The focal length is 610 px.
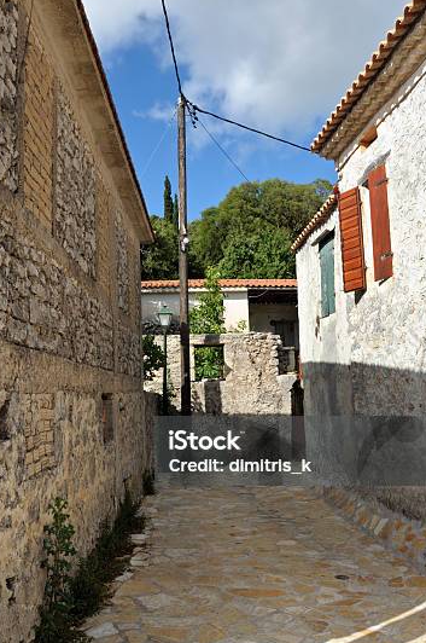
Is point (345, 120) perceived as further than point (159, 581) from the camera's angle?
Yes

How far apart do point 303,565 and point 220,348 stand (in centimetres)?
1061

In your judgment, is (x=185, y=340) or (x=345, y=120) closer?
(x=345, y=120)

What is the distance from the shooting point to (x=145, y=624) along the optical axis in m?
4.68

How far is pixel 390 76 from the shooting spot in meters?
6.47

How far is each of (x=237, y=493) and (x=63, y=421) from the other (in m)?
7.09

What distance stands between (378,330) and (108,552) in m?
4.03

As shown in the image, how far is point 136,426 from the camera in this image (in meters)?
9.90

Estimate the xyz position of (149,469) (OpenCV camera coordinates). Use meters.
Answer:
(-1.21, 2.79, 11.42)

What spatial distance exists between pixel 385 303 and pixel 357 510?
9.94ft

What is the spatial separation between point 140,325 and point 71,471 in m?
6.31

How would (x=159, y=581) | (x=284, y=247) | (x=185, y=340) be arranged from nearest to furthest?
(x=159, y=581) < (x=185, y=340) < (x=284, y=247)

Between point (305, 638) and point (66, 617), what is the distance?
174 cm

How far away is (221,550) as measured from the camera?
6966mm

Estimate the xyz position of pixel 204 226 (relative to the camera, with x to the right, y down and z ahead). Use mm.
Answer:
(-456, -5116, 32802)

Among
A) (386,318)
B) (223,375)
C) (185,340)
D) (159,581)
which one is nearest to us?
(159,581)

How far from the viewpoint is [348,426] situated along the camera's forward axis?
9049 mm

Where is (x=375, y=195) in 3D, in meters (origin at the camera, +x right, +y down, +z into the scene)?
(1.94, -1.50, 7.23)

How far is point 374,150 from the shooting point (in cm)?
745

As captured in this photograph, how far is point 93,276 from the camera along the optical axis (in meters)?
6.72

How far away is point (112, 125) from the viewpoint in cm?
688

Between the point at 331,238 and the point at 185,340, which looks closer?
the point at 331,238

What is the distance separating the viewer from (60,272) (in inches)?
201
